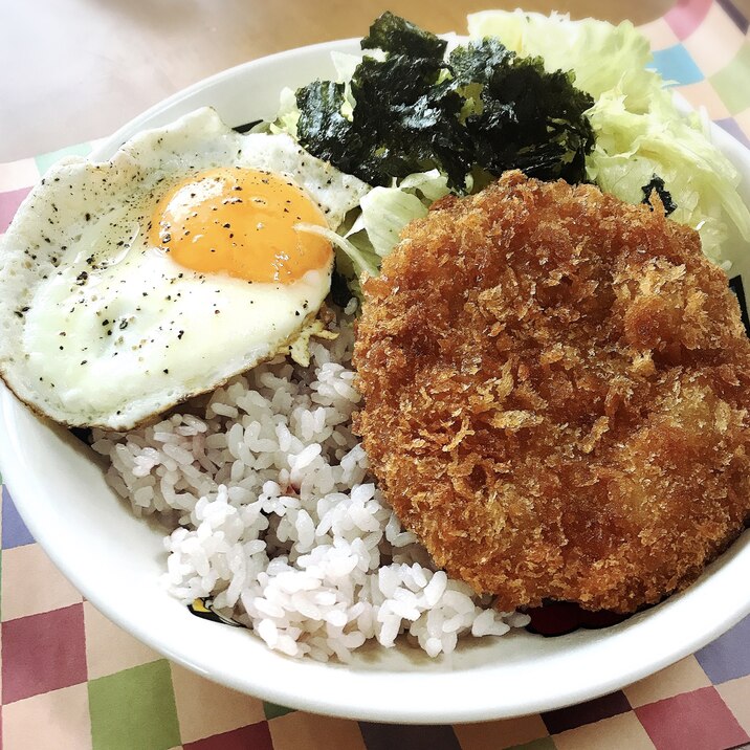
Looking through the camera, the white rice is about 0.25 meters away.
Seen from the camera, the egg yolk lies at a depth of 0.27 meters.
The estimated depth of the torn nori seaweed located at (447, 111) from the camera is 0.27 meters.
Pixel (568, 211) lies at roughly 0.24 meters from the camera.
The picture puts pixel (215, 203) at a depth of 0.27 meters.
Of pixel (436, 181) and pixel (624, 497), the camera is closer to pixel (624, 497).
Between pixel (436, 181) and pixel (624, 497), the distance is 0.10 meters.
